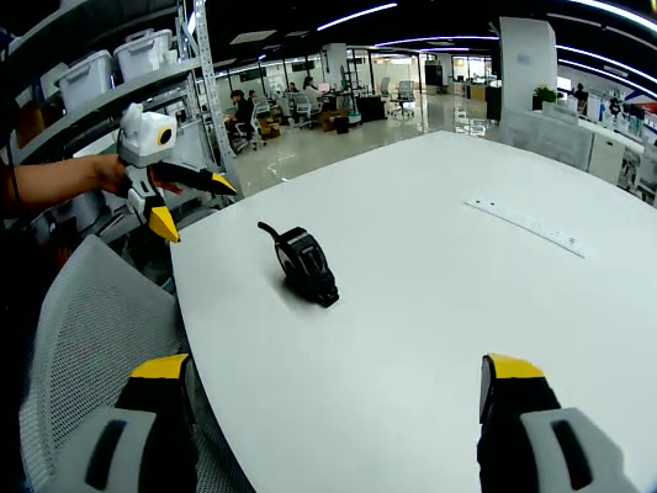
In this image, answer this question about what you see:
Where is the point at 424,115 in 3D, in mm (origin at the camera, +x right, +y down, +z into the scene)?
(1894, -2609, 4460)

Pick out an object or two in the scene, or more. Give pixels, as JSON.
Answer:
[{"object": "shelf rack", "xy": [194, 69]}]

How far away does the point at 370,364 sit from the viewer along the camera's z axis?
10.51 inches

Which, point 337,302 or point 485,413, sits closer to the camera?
point 485,413

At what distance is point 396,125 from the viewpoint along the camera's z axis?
4.302 m

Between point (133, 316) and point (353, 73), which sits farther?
point (353, 73)

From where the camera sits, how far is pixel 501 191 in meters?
0.532

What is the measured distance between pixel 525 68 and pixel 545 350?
570.9cm

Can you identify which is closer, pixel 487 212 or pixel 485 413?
pixel 485 413

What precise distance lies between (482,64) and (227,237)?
21.596 ft

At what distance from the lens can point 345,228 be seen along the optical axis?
49.2cm

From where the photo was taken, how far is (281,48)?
475.1 cm

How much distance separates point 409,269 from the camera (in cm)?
37.9

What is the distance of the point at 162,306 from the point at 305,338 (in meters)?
0.251

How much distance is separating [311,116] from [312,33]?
7.487 feet

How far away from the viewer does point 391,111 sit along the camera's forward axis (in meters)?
4.854

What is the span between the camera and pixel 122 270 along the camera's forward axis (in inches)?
12.09

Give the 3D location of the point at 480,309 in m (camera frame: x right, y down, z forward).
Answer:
(0.197, 0.085, 0.293)
